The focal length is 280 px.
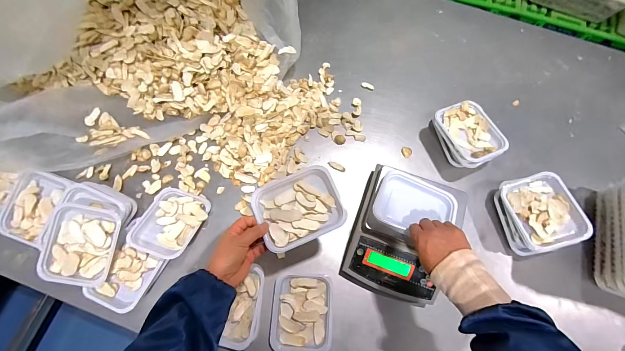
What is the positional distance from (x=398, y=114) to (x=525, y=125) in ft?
1.064

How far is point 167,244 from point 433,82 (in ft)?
2.490

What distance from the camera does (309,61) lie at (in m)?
0.750

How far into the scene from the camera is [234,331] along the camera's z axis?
542 millimetres

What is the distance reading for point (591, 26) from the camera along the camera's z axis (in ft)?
5.537

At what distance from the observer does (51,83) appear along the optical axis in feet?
1.976

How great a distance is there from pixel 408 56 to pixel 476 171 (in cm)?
35.3

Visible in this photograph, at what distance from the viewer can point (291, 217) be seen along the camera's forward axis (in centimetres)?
48.6

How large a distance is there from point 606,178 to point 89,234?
1.150m

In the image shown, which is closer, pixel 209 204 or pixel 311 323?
pixel 311 323

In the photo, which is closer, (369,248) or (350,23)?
(369,248)

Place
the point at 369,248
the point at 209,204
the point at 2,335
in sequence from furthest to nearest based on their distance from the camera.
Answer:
the point at 2,335, the point at 209,204, the point at 369,248

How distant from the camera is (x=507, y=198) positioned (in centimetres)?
61.2

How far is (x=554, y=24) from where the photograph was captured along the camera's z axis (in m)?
1.679

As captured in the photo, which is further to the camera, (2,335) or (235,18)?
(2,335)

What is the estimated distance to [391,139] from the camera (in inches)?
27.63

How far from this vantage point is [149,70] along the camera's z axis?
602mm

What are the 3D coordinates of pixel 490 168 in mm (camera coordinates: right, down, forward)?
(432, -17, 684)

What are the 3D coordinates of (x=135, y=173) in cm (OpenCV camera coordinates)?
(-40.6, -0.6, 64.7)

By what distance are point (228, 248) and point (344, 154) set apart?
0.366 metres

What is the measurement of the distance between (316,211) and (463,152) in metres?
0.367

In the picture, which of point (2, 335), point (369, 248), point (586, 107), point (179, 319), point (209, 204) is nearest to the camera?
point (179, 319)

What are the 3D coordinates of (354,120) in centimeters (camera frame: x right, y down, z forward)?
(10.6, -13.7, 70.2)
